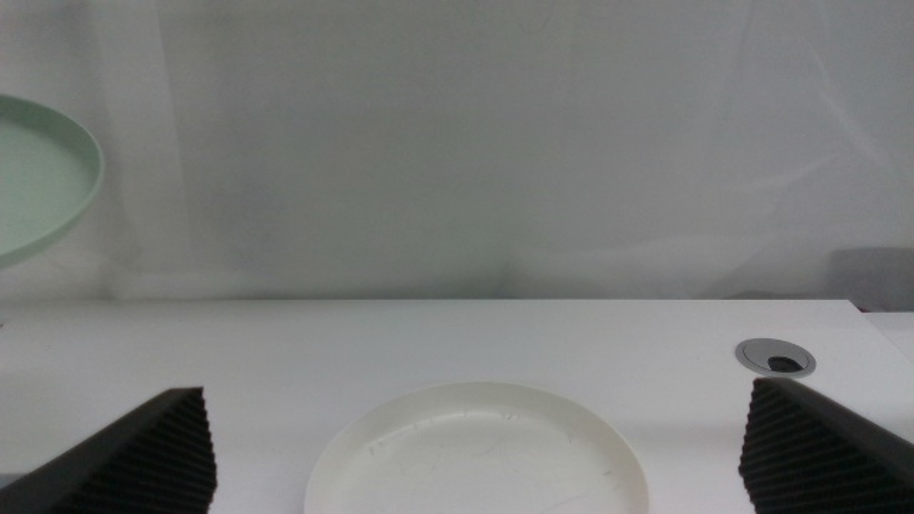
**Question:** Relative to my fingertips, how far to the side is the mint green bowl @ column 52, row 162 (cm)? Use signs: + is right.
**Answer:** -28.3

**Question:** How far is it, along the gripper's heading, from the fingertips to the mint green bowl (cm)?
**Answer:** 33.3

